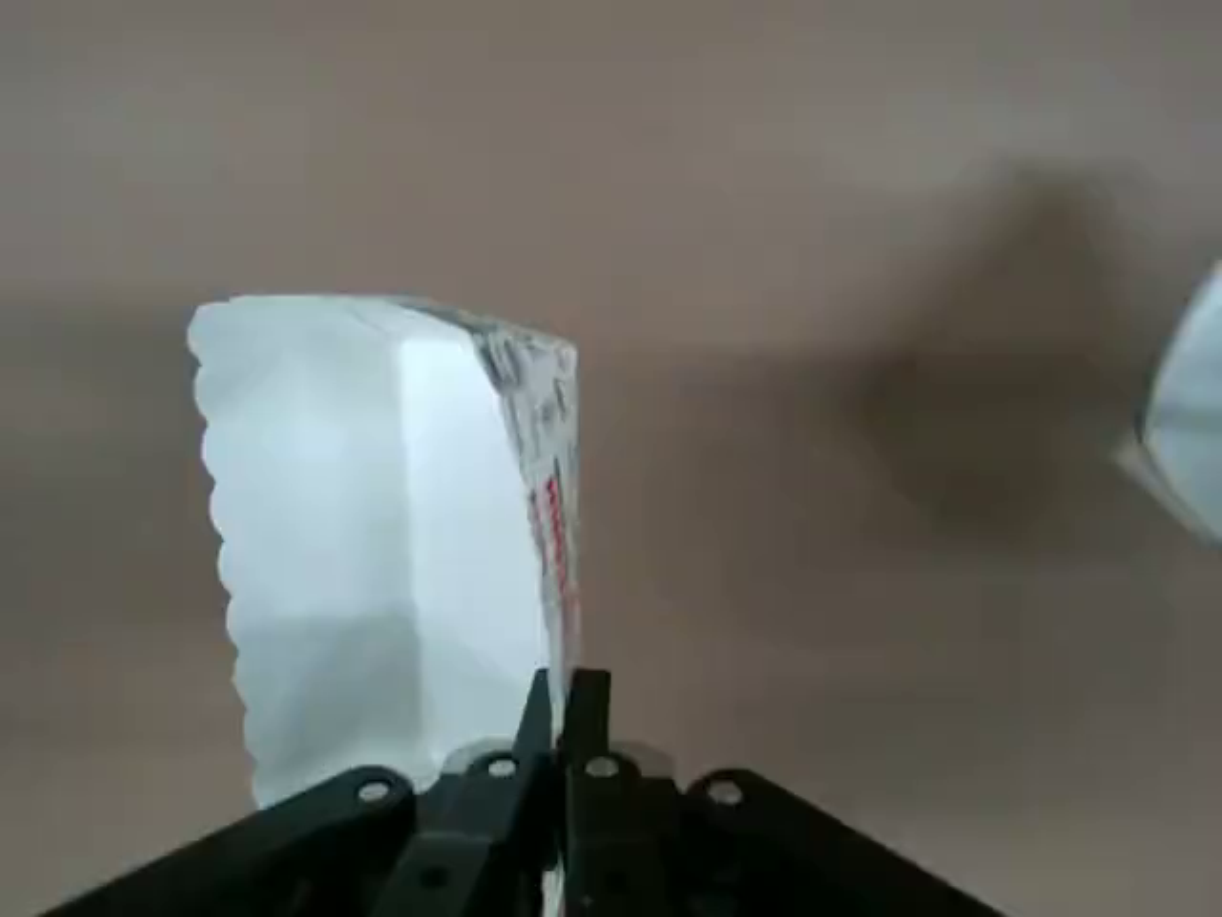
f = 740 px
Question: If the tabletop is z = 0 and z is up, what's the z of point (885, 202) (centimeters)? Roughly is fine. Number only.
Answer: 0

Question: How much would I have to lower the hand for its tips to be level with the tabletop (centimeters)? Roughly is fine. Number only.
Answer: 18

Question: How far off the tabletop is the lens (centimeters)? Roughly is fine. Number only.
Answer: 31

